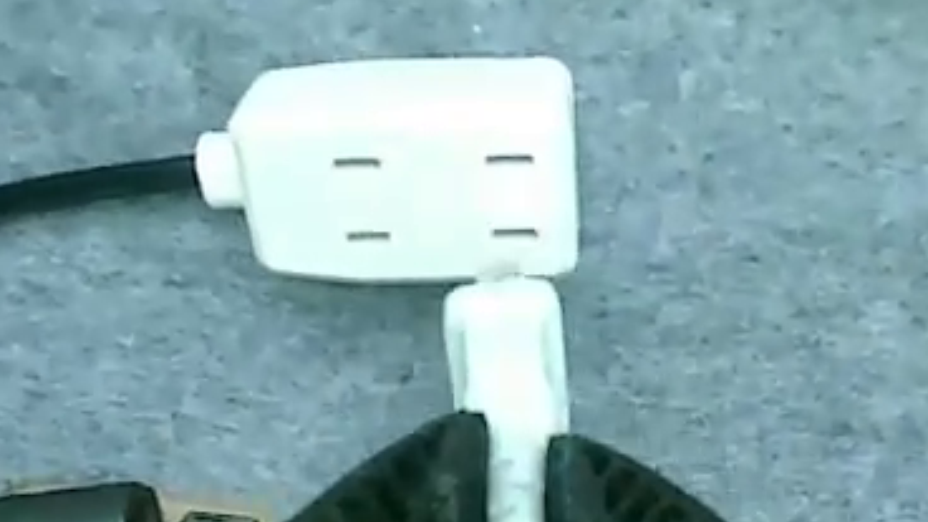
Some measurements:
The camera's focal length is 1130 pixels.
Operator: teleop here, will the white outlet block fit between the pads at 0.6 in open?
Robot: no
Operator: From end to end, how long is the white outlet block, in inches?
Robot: 2.2
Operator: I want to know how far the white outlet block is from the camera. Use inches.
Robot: 6.3
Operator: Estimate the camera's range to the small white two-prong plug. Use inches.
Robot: 5.6
